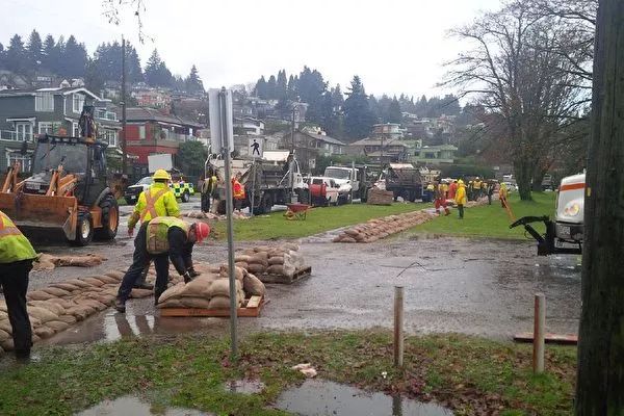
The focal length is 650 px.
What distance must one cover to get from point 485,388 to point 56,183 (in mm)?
12962

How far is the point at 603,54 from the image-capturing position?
3.83 meters

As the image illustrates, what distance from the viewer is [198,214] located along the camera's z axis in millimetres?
23594

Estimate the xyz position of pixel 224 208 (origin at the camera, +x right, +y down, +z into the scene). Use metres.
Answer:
(-3.49, 0.02, 25.72)

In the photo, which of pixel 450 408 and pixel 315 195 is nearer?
pixel 450 408

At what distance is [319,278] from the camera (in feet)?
37.3

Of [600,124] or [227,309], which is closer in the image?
[600,124]

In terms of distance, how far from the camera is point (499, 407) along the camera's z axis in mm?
4941

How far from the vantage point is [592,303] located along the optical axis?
391 cm

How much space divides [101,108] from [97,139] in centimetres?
5115

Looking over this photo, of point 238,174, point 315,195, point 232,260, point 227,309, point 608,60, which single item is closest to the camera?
point 608,60

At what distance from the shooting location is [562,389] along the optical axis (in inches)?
204

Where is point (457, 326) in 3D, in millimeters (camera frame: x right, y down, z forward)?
(1740, 1416, 7773)

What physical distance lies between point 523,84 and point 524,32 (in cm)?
333

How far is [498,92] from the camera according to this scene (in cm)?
4538

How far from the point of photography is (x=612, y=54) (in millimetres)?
3779

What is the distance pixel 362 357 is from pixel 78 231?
1136cm

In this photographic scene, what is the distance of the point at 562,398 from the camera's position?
16.4 feet

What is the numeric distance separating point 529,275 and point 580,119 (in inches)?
733

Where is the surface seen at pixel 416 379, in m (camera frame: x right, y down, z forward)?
(0.90, 1.47, 5.56)

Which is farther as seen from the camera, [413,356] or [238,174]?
[238,174]

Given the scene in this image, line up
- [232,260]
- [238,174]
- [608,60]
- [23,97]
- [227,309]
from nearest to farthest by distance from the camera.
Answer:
1. [608,60]
2. [232,260]
3. [227,309]
4. [238,174]
5. [23,97]

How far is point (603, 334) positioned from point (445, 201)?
30013 mm
